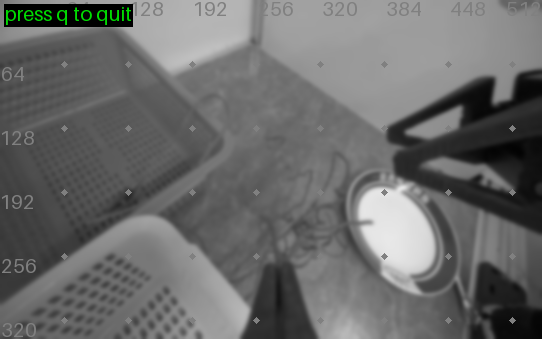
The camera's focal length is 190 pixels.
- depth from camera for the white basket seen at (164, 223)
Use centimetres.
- 18.5cm
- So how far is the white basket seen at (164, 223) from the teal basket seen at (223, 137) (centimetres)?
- 11.9cm
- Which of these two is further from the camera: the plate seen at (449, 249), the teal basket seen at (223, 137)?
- the plate
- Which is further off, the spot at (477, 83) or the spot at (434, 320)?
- the spot at (434, 320)
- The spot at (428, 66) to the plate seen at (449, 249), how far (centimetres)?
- 34.0cm
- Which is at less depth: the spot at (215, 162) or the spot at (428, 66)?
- the spot at (215, 162)
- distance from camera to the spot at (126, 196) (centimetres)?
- 28.1cm
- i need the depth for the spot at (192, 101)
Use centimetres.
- 28.0cm
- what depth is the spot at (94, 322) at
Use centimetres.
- 19.6cm
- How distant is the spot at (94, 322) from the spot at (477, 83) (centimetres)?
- 40.4cm
